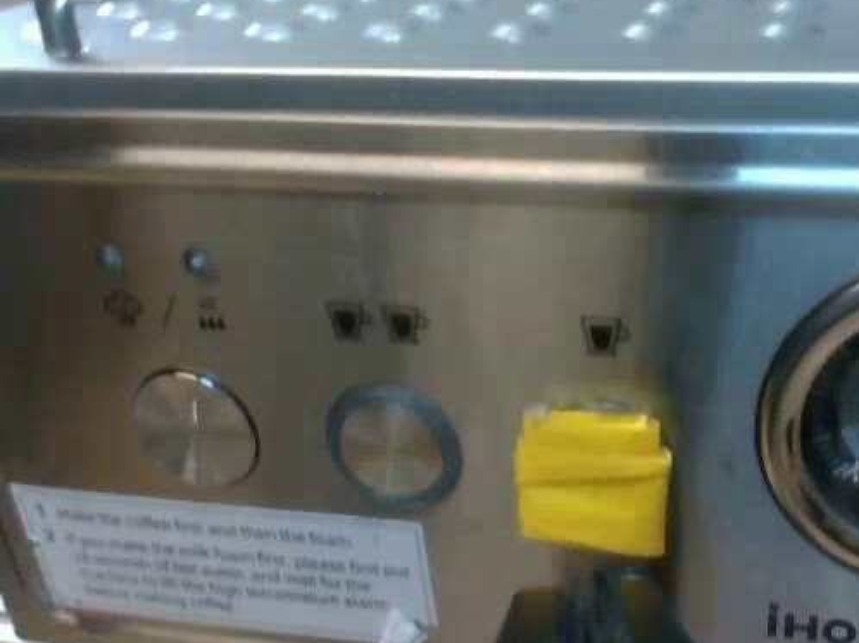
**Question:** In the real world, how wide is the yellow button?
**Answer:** 0.8 inches.

